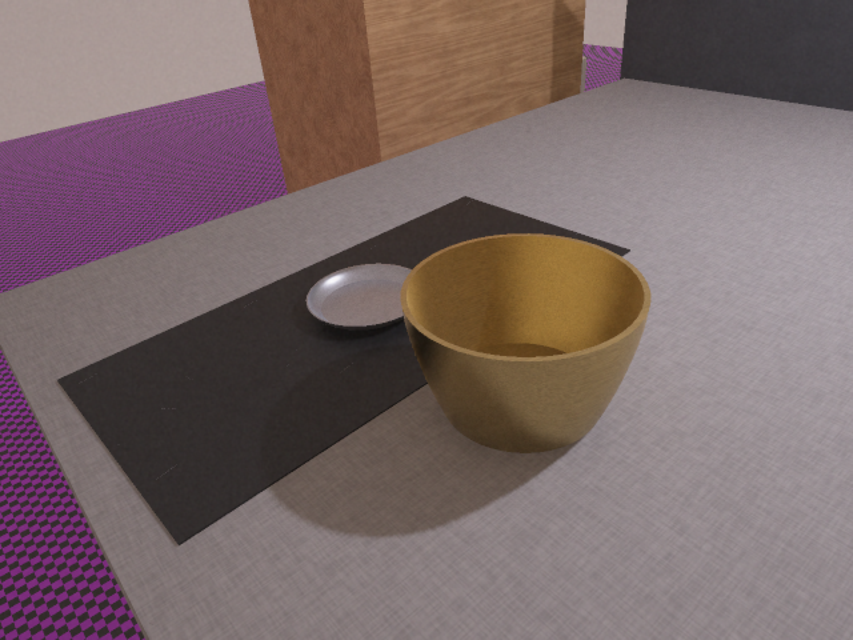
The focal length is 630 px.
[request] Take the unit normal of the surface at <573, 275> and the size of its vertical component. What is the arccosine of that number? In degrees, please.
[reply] ~80 degrees
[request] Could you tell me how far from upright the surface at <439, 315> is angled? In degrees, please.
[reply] ~14 degrees
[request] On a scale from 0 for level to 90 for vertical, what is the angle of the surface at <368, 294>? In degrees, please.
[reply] ~0 degrees
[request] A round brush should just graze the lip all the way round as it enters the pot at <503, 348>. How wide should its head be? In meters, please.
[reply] ~0.187 metres
